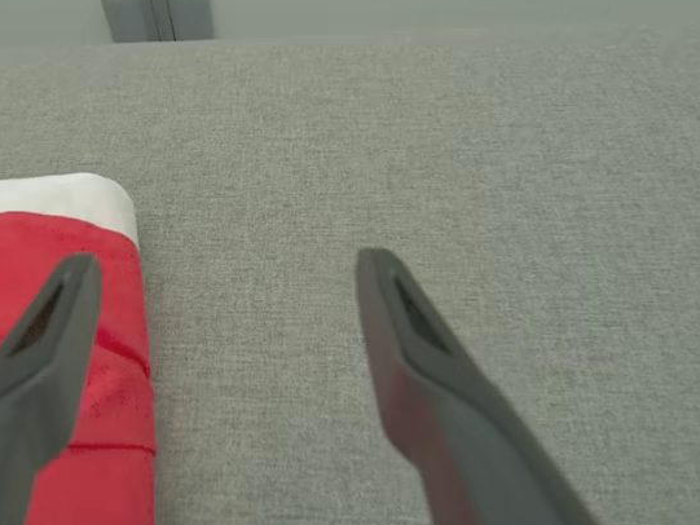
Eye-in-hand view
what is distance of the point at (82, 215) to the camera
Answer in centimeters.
about 20.6 cm
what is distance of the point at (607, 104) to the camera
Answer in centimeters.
about 31.4 cm
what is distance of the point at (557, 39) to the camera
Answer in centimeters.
about 35.0 cm
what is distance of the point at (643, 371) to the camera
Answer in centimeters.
about 23.3 cm
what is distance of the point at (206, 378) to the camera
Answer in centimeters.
about 21.6 cm
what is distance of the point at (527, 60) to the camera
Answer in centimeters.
about 33.7 cm
